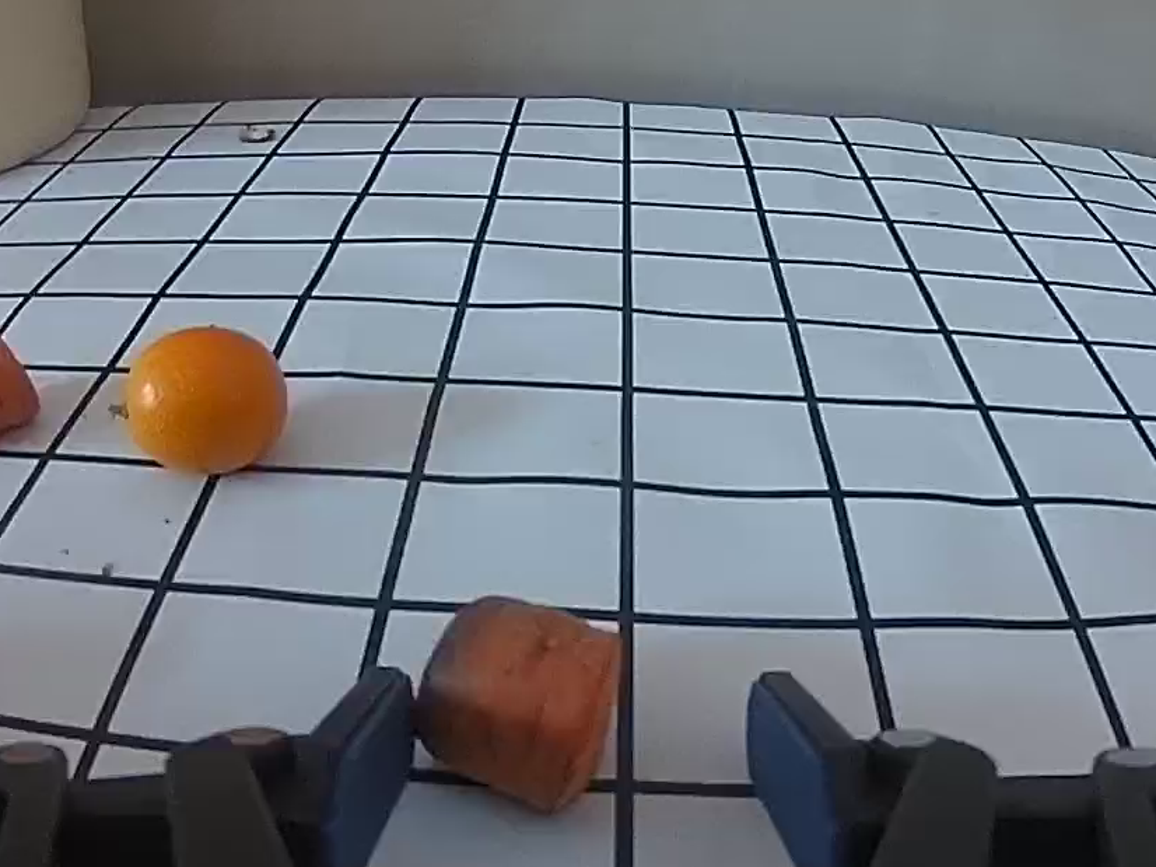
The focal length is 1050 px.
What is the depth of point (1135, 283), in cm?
33.3
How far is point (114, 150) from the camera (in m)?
0.403
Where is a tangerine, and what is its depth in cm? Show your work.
Location: (203, 397)
Endpoints: (205, 327), (205, 472)
Span in pixels = 472 - 327 = 145 px
Actual span ≈ 3.2 cm
Depth = focal length * actual span / span in pixels = 1050 * 3.2 / 145 = 23.2 cm
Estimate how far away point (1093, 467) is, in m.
0.243
